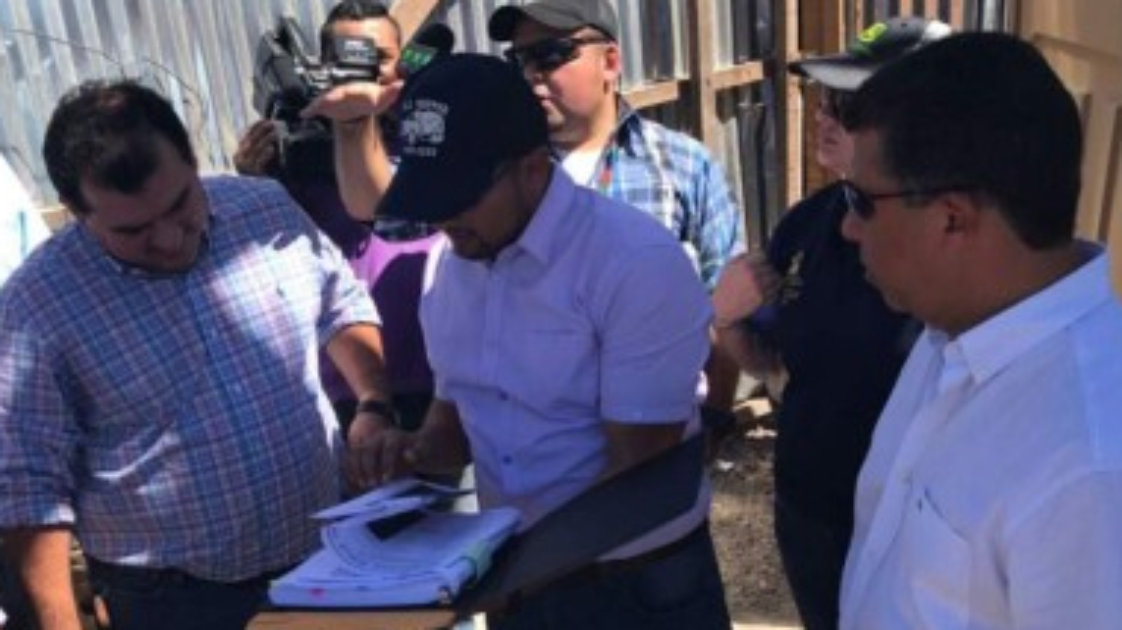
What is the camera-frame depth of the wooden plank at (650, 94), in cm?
494.1
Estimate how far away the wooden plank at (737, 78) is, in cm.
509.8
